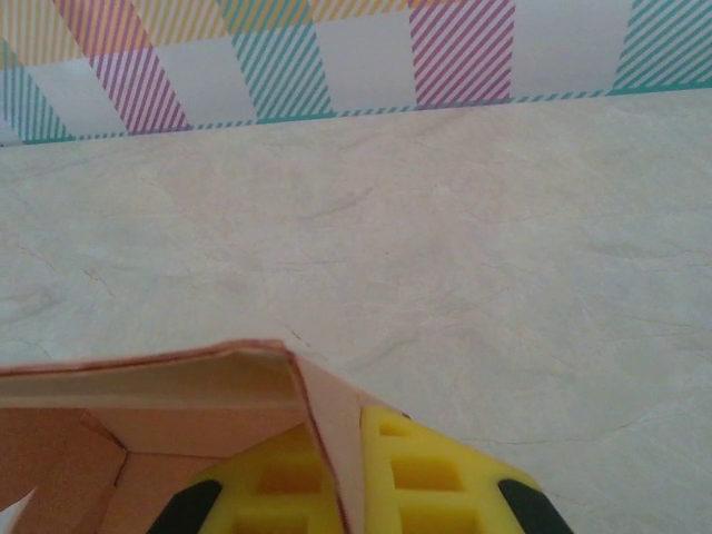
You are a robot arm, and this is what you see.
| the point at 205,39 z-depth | 42.9 cm. |
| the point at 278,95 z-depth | 45.6 cm. |
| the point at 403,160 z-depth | 35.6 cm. |
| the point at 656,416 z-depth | 18.7 cm. |
